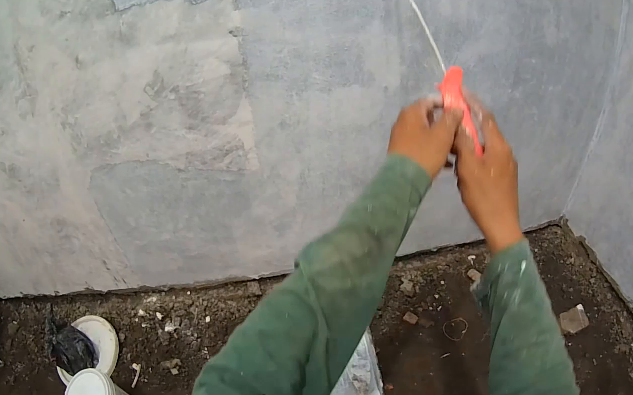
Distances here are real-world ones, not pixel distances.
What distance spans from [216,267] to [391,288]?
1.949 feet

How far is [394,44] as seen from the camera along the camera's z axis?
625mm

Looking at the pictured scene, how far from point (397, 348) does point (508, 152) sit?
0.752 meters

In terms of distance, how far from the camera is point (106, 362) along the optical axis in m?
0.713

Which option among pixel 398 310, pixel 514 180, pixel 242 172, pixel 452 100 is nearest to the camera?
pixel 514 180

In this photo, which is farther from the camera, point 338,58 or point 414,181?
point 338,58

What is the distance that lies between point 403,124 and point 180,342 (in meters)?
0.903

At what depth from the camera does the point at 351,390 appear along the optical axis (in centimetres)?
70.3

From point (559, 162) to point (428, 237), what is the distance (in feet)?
2.073

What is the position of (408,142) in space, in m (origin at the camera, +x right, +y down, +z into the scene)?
(0.088, -0.054, 0.288)

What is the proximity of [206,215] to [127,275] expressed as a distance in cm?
38.7

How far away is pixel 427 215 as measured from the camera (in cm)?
104.5

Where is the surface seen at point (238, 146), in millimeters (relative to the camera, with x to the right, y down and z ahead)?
(-186, -124, 717)

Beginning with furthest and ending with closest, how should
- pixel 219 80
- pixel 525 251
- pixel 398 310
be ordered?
pixel 398 310 > pixel 219 80 > pixel 525 251

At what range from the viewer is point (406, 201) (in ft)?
0.889

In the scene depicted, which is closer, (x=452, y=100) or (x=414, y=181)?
(x=414, y=181)

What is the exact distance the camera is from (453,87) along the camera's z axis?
32.5 centimetres

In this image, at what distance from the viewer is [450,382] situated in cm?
74.0

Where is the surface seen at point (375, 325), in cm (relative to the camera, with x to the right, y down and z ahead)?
(18.1, 39.7, 89.1)

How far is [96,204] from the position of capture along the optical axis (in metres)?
0.710

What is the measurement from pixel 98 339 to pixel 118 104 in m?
0.774

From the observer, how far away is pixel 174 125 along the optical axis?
0.653 metres

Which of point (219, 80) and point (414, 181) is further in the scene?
point (219, 80)
